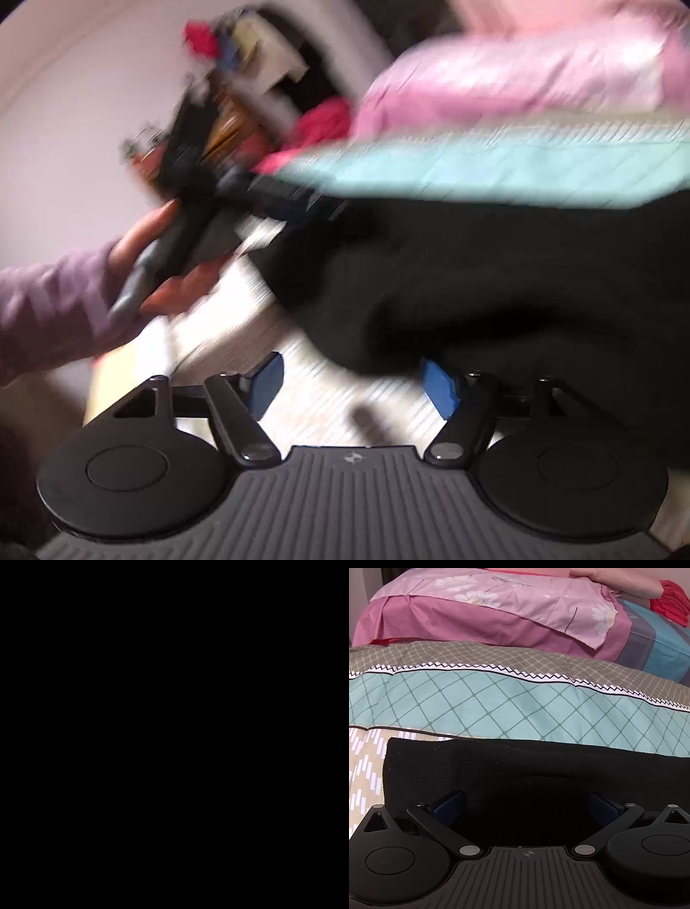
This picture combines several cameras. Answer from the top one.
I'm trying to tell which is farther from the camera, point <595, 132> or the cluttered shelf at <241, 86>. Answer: the cluttered shelf at <241, 86>
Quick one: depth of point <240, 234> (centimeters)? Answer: 24.1 centimeters
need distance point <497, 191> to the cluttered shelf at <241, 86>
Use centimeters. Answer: 206.7 centimeters
